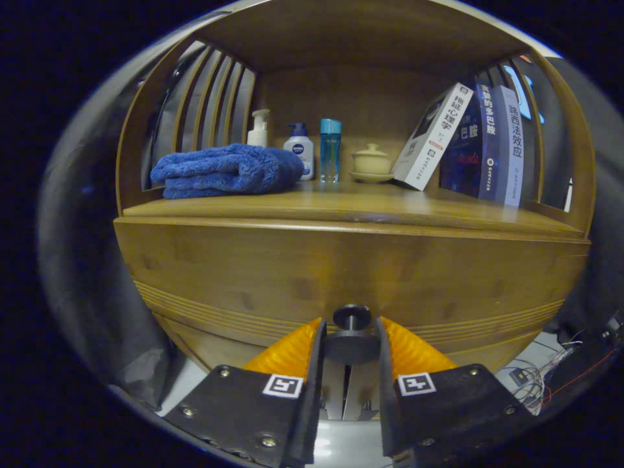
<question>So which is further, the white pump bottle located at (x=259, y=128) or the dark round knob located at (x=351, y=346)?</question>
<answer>the white pump bottle</answer>
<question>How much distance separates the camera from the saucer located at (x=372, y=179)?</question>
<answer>34.5 cm</answer>
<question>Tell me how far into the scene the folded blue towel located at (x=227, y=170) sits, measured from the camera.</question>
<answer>19.1 cm</answer>
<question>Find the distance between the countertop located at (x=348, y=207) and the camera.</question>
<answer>13.1 cm</answer>
